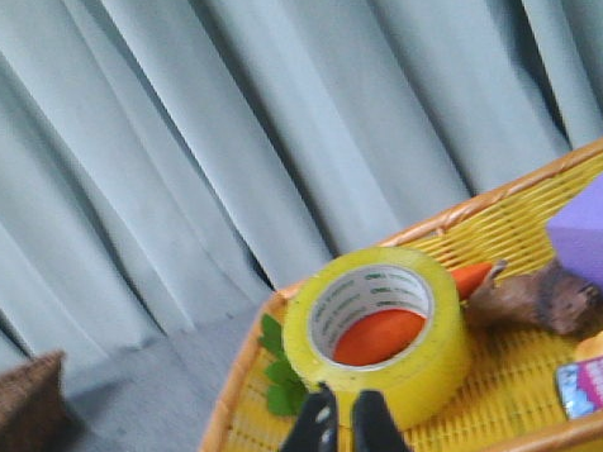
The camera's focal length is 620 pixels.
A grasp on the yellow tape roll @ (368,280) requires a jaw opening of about 0.099 meters.
